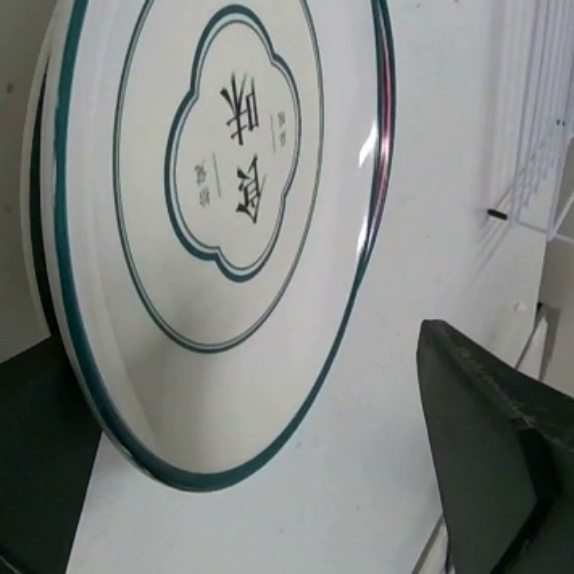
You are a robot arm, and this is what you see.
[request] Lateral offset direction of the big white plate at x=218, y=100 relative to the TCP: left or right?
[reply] My answer: left.
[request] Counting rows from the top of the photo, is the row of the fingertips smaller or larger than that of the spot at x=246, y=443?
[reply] The row number is smaller for the fingertips.
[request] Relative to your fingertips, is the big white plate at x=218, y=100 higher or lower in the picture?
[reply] In the picture, the big white plate at x=218, y=100 appears higher than the fingertips.
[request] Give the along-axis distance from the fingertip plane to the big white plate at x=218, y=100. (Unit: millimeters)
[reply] That'd be 63 mm.
